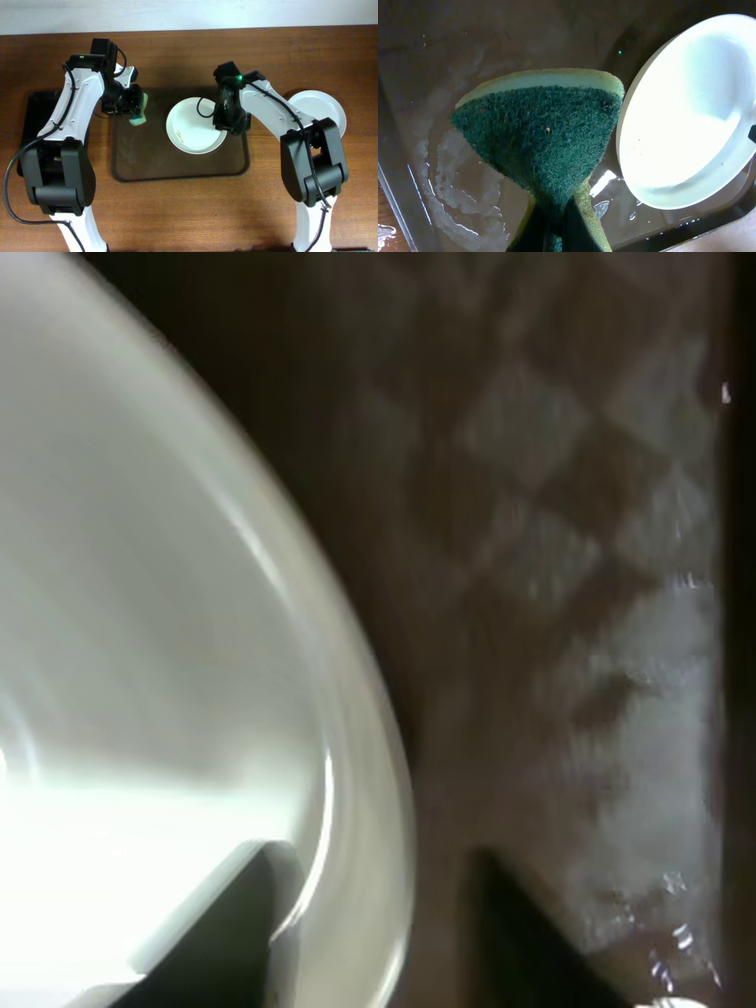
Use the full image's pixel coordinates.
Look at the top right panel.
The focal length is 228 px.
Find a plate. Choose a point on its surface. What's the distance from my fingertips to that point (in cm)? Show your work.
Where the fingertips would meet: pixel (556, 207), depth ≈ 9.5 cm
Plate: pixel (698, 105), depth ≈ 22.8 cm
Forward = object depth - fingertip depth = 22.8 - 9.5 = 13.3 cm
Right of the fingertips ≈ 14.1 cm
Down from the fingertips ≈ -5.5 cm
Distance = √(forward² + right² + down²) = √(13.3² + 14.1² + (-5.5)²) = 20.1 cm
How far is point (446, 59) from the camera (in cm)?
14.7
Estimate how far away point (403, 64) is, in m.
0.141
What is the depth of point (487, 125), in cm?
8.1
